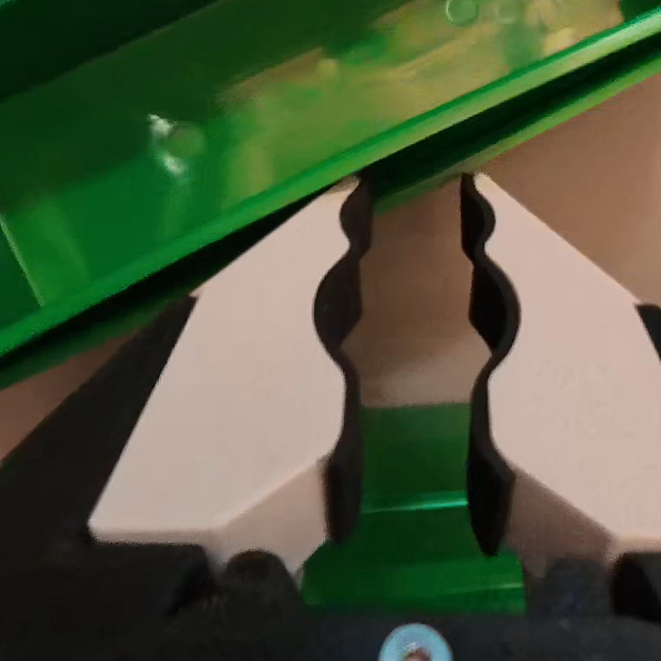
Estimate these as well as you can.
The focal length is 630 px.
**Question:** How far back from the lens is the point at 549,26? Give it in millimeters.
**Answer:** 203 millimeters

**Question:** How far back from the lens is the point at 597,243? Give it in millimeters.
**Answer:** 241 millimeters

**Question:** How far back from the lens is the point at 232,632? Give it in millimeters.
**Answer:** 58 millimeters

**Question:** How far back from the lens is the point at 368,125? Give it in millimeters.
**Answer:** 220 millimeters

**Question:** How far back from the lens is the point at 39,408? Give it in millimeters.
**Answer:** 286 millimeters

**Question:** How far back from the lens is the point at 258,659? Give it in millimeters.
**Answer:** 56 millimeters

